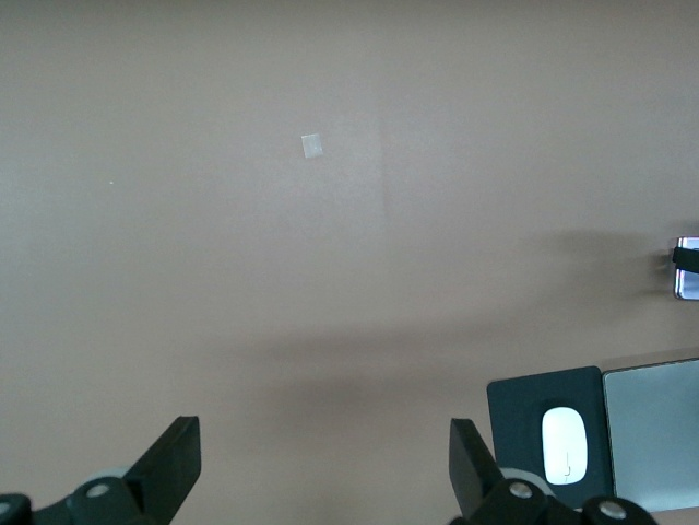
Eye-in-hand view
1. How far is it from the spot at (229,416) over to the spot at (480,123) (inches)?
21.0
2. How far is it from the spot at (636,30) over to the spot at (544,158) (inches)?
7.9
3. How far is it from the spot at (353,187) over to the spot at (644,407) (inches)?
20.0
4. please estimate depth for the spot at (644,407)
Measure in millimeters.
586
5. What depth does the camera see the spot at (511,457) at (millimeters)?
598
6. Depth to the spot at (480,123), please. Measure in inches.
22.2
